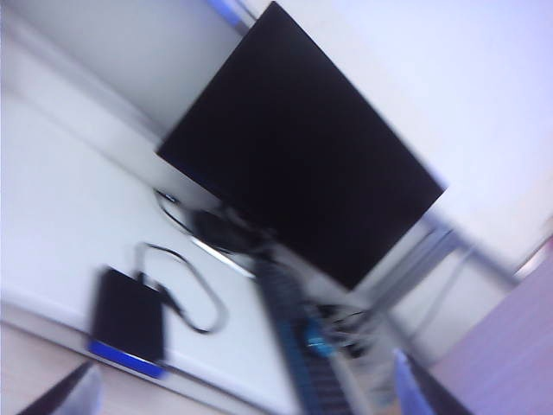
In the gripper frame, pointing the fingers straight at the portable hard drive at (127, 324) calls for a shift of 0.14 meters left and 0.20 meters down.
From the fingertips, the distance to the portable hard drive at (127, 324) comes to 0.32 meters.
